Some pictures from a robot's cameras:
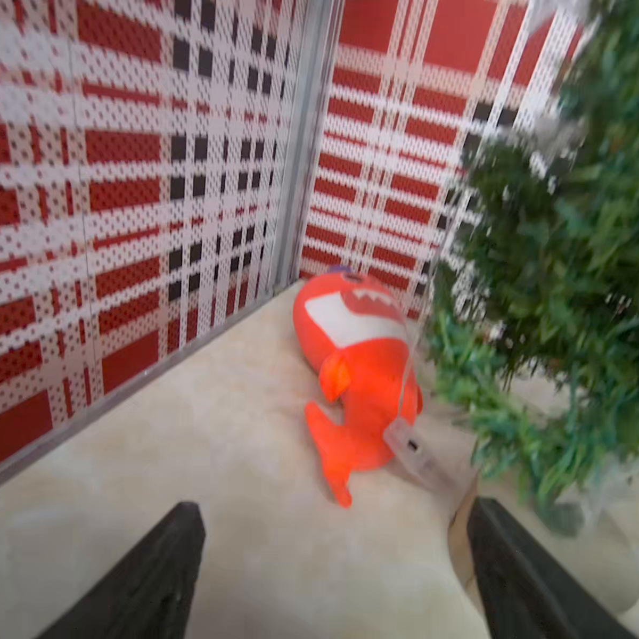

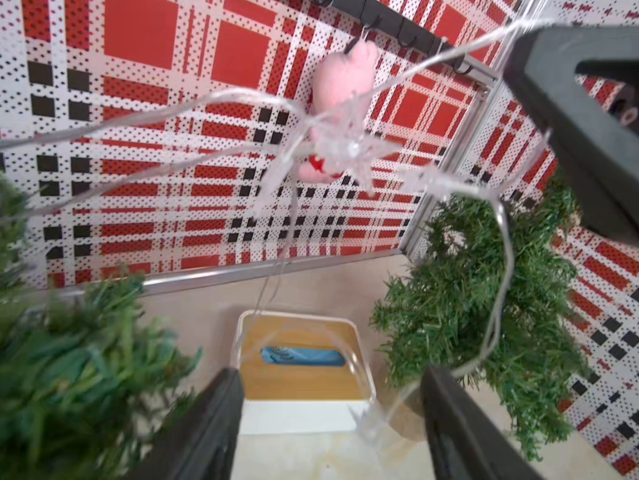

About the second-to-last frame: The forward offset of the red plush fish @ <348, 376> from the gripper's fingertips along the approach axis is 7.2 in.
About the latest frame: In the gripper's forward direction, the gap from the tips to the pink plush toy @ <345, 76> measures 14.6 in.
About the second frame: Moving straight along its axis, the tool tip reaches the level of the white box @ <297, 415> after 6.2 in.
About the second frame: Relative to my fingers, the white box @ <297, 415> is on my left.
